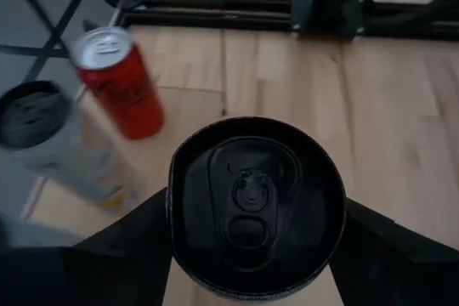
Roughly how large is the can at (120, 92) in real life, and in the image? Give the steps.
Physical size ~ 12.5 cm
Edges: (95, 29), (139, 138)
Size in the image = sqrt((139 - 95)**2 + (138 - 29)**2) = 118 px
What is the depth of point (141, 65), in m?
0.269
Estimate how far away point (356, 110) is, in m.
0.421
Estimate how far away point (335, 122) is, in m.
0.411
